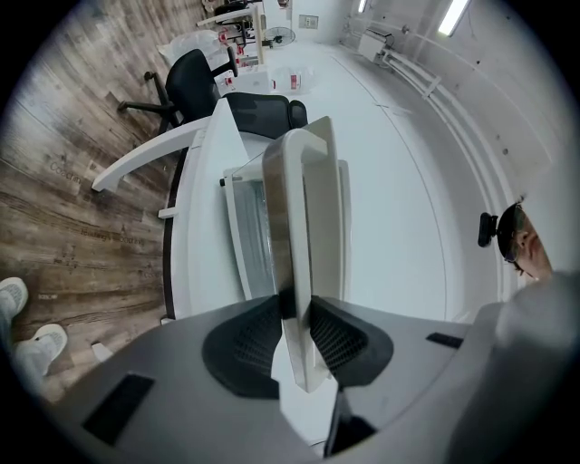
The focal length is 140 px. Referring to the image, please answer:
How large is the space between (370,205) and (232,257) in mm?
889

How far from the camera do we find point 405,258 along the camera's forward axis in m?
0.763

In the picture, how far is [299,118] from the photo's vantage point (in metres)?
0.907

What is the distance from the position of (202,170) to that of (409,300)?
48.36 inches

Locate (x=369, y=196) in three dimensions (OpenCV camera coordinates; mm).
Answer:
(532, -230, 857)

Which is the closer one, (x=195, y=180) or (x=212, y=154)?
(x=195, y=180)

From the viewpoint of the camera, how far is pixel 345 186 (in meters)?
0.251

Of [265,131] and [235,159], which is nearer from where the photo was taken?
[235,159]

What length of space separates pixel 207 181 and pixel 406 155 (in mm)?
1567

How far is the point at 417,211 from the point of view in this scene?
84.3 centimetres

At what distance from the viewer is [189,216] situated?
0.186 meters

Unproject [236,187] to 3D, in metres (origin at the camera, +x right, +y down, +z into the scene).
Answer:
(-0.114, -0.086, 0.258)

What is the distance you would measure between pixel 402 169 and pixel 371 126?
53.9 centimetres

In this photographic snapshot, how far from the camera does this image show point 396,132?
1.040 meters

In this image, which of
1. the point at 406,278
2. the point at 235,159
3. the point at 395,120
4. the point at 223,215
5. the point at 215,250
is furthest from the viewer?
the point at 395,120

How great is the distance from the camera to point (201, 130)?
0.259 meters

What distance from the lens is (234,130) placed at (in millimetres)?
355

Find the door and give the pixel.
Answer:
(246,227)
